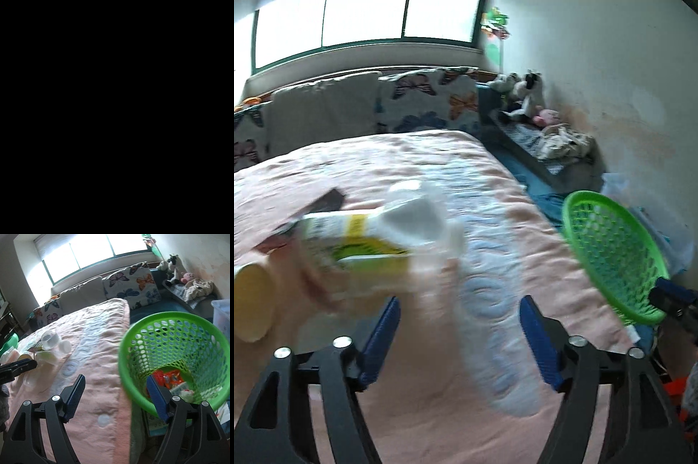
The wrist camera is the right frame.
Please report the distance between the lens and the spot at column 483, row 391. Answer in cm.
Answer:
Its depth is about 14.4 cm.
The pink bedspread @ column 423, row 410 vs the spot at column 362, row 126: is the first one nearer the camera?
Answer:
yes
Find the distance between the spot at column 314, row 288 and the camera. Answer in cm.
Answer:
That's 14.9 cm.
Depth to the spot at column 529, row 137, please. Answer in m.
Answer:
About 1.055 m from the camera.
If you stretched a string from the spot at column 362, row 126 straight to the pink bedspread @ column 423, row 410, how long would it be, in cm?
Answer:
108.7 cm or so.
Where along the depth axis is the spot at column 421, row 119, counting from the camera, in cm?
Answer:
97.3 cm from the camera.
